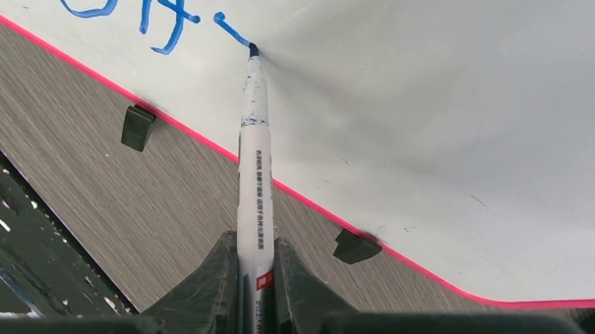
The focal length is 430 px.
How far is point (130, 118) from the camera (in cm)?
21.7
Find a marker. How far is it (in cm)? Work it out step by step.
Location: (258, 280)
Edges: (237, 232), (273, 232)
Apparent span = 273 − 237 = 36 px
True span ≈ 1.0 cm
Distance from the camera = focal length × true span / apparent span = 430 × 1.0 / 36 = 11.9 cm
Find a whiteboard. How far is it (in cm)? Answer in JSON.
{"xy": [478, 87], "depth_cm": 12.1}
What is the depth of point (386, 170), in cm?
17.8
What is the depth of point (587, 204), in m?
0.141
